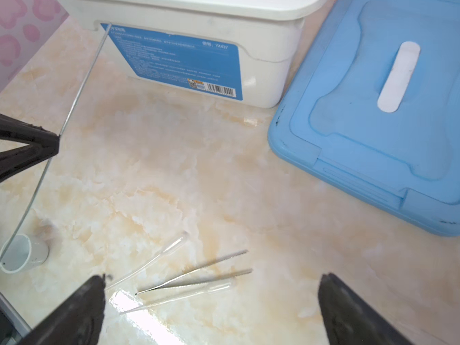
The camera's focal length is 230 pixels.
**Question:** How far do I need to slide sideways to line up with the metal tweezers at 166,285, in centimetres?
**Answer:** 5cm left, more or less.

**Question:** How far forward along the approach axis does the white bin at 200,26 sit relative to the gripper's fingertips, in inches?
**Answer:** 8in ahead.

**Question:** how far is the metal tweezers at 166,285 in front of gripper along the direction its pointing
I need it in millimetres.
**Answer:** About 121mm.

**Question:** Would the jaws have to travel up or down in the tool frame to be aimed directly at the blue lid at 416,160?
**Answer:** Go down.

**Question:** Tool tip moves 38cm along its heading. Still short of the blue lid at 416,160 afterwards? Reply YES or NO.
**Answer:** NO

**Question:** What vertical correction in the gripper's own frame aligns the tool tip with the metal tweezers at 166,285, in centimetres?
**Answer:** Move the gripper 17cm down.

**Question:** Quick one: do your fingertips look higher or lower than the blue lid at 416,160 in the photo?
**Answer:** The fingertips are lower in the photo.

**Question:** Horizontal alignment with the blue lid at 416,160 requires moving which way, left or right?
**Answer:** From what I can see, right.

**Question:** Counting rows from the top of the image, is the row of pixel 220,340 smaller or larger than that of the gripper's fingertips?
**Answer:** The row number is larger for pixel 220,340.

